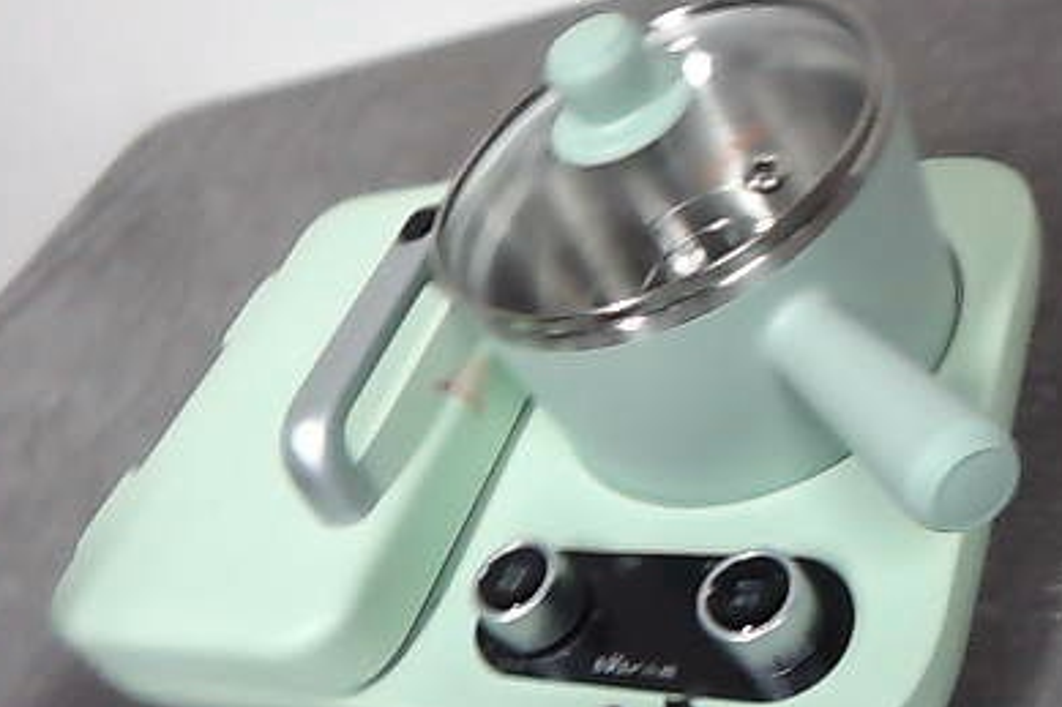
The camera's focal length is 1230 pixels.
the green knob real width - 3.7 cm.
